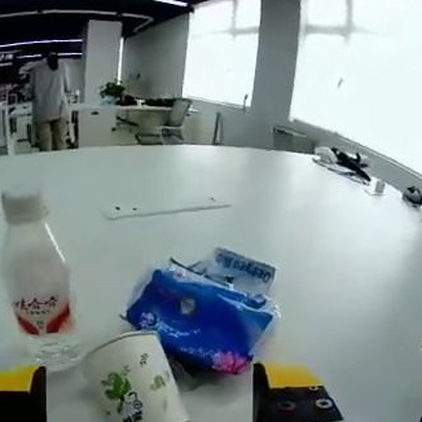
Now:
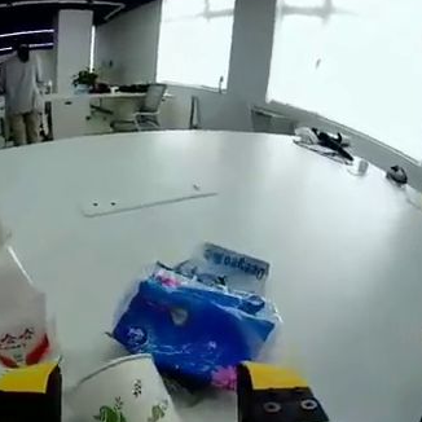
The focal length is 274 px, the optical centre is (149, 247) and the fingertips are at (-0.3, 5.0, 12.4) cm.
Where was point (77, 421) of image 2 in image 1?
[84, 392]
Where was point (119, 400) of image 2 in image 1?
[126, 367]
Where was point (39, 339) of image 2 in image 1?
[61, 308]
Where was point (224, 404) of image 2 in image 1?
[224, 390]
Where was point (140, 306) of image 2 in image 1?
[152, 293]
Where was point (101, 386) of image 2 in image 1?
[111, 356]
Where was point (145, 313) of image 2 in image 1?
[157, 300]
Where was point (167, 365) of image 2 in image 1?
[173, 347]
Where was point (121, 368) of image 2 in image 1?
[129, 341]
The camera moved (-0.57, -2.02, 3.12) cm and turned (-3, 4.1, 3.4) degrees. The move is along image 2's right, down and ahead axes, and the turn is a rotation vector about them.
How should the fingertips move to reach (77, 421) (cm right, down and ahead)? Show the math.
Same point in image 1: (84, 392)
Lens distortion: too large to triangulate
Depth by eye: about 19.4 cm
Right of the camera: about -6.2 cm
Down from the camera: about 14.9 cm
From the fingertips = (right, down, depth) - fingertips = (-6.2, 14.9, 19.4) - (-0.3, 5.0, 12.4) = (-5.9, 9.9, 7.0) cm
Would the fingertips close on that exact spot? no
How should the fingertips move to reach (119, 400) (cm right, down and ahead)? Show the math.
Same point in image 1: (126, 367)
Lens distortion: too large to triangulate
Depth by eye: about 16.0 cm
Right of the camera: about -2.0 cm
Down from the camera: about 10.1 cm
From the fingertips = (right, down, depth) - fingertips = (-2.0, 10.1, 16.0) - (-0.3, 5.0, 12.4) = (-1.7, 5.1, 3.6) cm
Would the fingertips close on that exact spot? no
